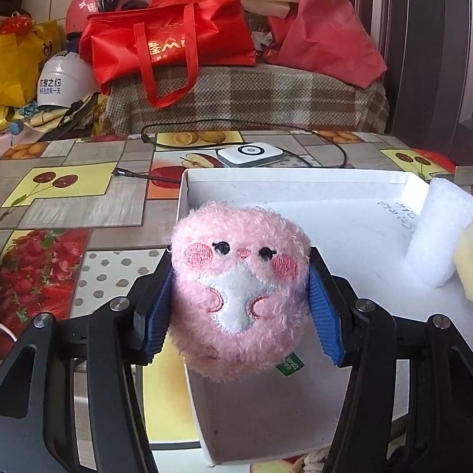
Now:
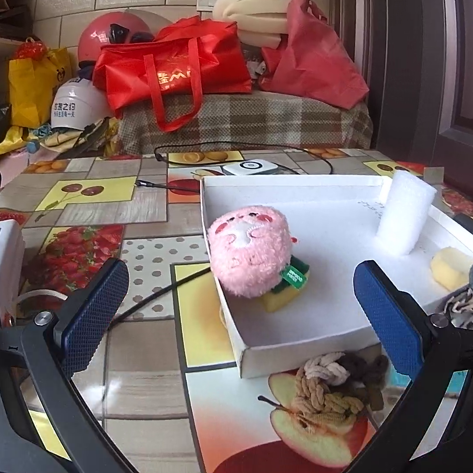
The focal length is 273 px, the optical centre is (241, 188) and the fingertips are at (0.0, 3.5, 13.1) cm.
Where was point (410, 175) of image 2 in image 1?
[450, 184]
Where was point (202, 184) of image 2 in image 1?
[184, 179]
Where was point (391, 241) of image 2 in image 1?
[423, 269]
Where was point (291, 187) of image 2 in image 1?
[298, 183]
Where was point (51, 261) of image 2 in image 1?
[5, 277]
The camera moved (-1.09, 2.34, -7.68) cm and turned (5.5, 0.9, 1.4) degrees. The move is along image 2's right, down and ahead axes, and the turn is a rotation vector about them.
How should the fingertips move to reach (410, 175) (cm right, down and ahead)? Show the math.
Match in image 1: (450, 184)
Lens distortion: too large to triangulate
Depth ≈ 26.6 cm
Right of the camera ≈ 19.2 cm
Down from the camera ≈ -1.5 cm
Offset = (right, down, depth) - fingertips = (19.2, -1.5, 26.6) - (0.0, 3.5, 13.1) = (19.2, -5.0, 13.5) cm
Between the fingers? no
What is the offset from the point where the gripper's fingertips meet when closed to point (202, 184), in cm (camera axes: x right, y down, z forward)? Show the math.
Match in image 1: (184, 179)
Lens distortion: small
With the camera's turn undone = (184, 179) rotated by (-5.5, -0.9, -1.4) degrees = (180, 207)
Parallax in y = 207 - 184 = 23 px
Pixels from centre = 207 - 188 = 19 px
Depth = (focal length × move down - pixels from centre × move ahead) / parallax = (273 × 2.34 - 19 × (-7.68)) / 23 = (638.82 - (-145.92)) / 23 = 784.74 / 23 = 34.1 cm
Right of the camera = (x - centre x) × depth / focal length = (202 - 241) × 34.1 / 273 = -4.9 cm
Down from the camera = (y - centre y) × depth / focal length = (184 - 188) × 34.1 / 273 = -0.5 cm
Offset = (right, down, depth) - fingertips = (-4.9, -0.5, 34.1) - (0.0, 3.5, 13.1) = (-4.9, -4.0, 21.0) cm
Between the fingers? no
